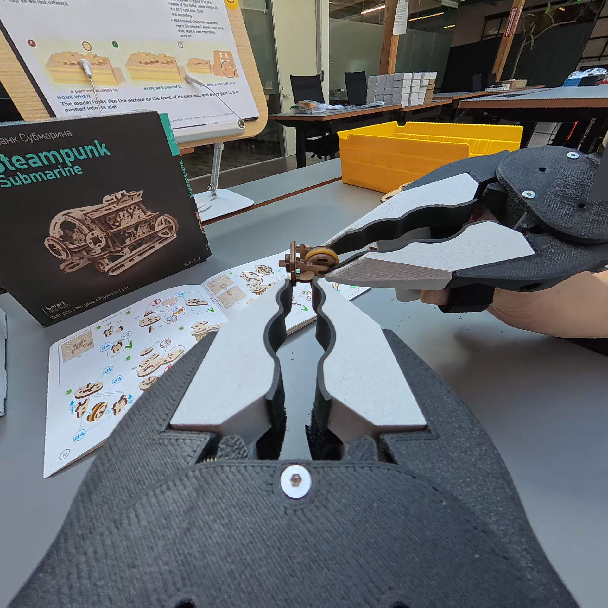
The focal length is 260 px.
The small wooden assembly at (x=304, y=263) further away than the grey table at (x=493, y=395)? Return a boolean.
False
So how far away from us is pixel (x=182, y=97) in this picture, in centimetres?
39 centimetres.
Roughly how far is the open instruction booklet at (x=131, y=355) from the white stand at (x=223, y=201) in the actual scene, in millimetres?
420 millimetres.
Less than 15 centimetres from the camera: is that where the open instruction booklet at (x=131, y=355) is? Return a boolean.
False
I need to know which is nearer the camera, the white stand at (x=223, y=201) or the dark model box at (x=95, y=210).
The dark model box.
